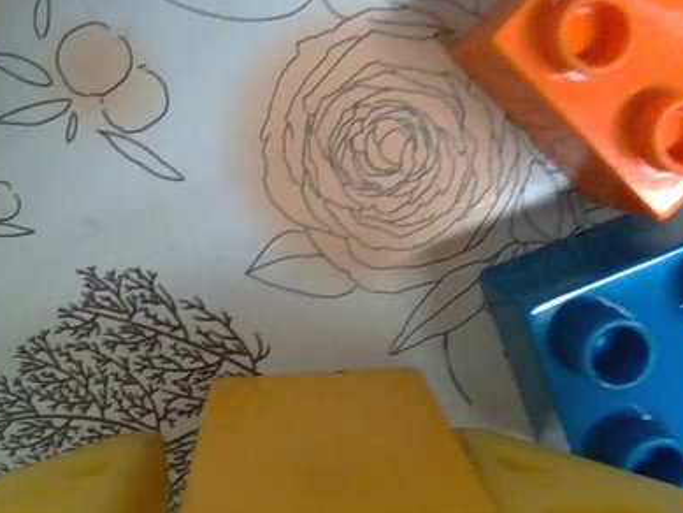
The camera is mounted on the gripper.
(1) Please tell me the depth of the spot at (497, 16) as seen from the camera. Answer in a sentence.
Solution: The camera is 8.6 centimetres from the spot at (497, 16).
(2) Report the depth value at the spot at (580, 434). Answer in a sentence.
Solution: That's 9.1 centimetres.
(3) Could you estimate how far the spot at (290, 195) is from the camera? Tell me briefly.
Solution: Estimated at 9.9 centimetres.
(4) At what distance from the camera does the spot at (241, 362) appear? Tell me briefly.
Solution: Maybe 10.3 centimetres.
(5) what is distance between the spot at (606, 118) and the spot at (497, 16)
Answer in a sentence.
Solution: I'd say 1.9 centimetres.
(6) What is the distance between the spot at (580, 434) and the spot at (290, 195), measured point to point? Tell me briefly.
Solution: Estimated: 5.0 centimetres.
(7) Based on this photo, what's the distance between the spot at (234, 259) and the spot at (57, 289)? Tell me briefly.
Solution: About 2.7 centimetres, straight-line.
